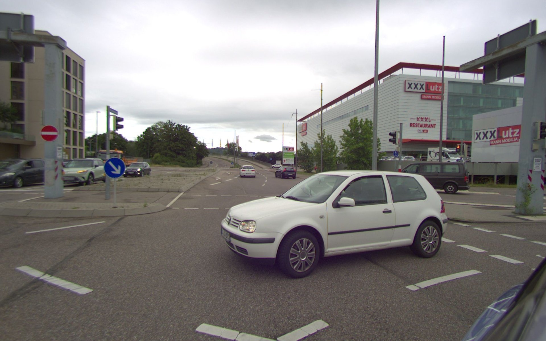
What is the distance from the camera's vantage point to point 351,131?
36834 millimetres

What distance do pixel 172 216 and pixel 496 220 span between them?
9.55 meters

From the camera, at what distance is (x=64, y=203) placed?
8457 millimetres

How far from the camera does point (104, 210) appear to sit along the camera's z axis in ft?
25.6

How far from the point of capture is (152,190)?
46.6ft

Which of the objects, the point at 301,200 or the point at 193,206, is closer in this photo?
the point at 301,200

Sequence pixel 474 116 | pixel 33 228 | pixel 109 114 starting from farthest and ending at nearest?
pixel 474 116 > pixel 109 114 > pixel 33 228

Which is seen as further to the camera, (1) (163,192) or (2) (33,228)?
(1) (163,192)

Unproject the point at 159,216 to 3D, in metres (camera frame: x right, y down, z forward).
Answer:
(-3.03, 1.31, 7.76)

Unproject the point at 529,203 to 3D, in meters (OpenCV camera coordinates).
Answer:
(8.67, 1.16, 9.42)

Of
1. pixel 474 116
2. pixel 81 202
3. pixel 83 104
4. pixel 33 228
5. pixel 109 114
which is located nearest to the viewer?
pixel 33 228

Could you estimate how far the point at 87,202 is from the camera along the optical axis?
8714 mm

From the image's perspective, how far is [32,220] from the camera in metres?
6.83

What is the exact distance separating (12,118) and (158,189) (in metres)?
48.8

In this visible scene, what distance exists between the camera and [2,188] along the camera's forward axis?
14954 mm

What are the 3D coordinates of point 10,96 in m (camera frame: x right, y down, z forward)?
(-52.57, -13.81, 57.27)

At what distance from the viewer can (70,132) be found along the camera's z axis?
57709 mm

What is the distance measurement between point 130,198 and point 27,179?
31.2ft

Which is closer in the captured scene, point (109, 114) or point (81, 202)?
point (81, 202)

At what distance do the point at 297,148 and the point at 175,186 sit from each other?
156ft

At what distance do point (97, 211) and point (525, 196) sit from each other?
44.7ft

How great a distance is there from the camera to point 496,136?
934 inches

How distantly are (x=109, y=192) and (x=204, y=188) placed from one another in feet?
17.0
